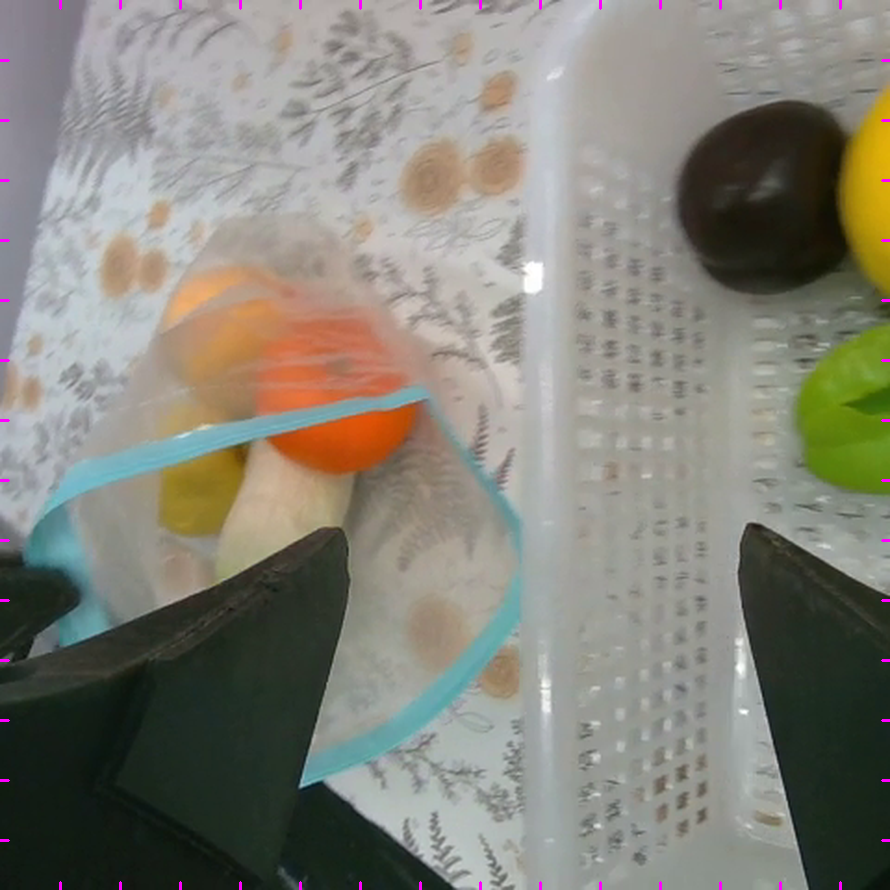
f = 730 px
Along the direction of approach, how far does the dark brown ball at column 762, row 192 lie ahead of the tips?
approx. 13.6 centimetres

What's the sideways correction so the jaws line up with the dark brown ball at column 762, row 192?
7.0 centimetres to the right

